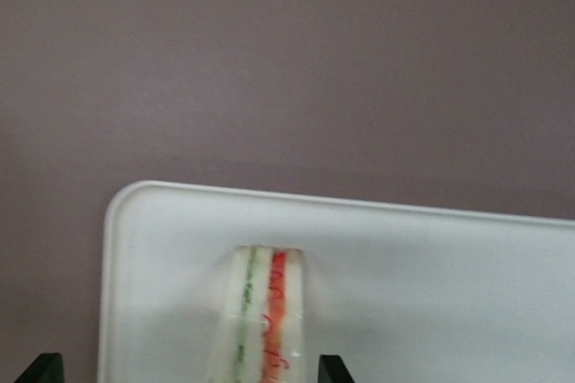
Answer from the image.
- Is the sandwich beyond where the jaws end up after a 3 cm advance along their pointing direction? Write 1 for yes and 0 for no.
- 1
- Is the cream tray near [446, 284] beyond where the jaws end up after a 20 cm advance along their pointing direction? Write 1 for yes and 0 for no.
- 0
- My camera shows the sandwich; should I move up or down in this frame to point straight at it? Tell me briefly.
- It's down.
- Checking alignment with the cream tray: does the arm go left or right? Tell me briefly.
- Should be right.
